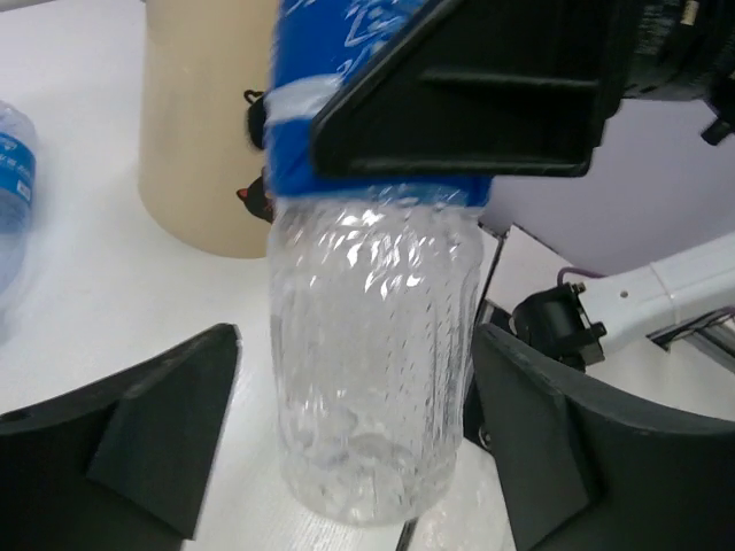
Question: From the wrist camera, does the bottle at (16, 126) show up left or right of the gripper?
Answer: The bottle at (16, 126) is positioned to the gripper's left.

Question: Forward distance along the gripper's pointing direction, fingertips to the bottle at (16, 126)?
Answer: Along the tool axis, the bottle at (16, 126) sits beyond the tool tip by 27.9 cm.

